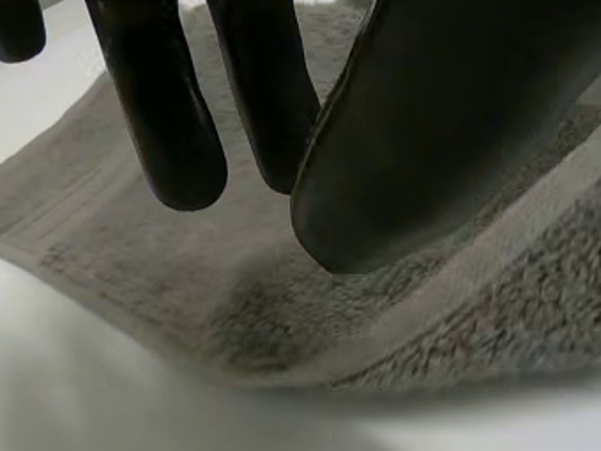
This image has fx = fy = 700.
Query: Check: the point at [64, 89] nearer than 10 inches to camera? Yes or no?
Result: No.
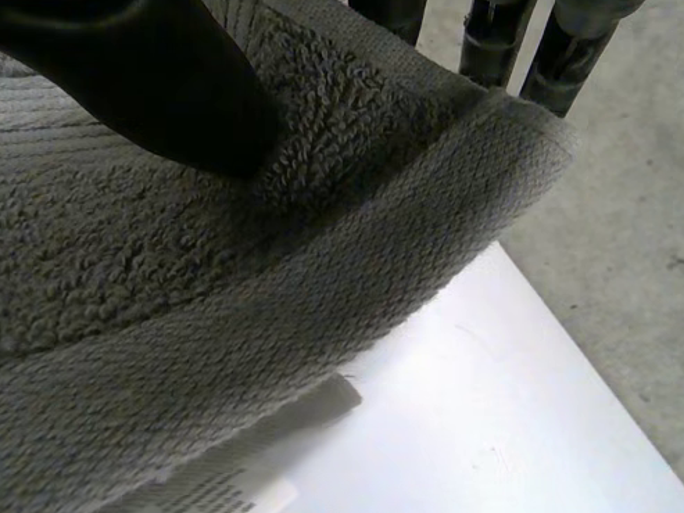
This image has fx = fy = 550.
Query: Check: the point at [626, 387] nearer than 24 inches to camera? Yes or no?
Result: Yes.
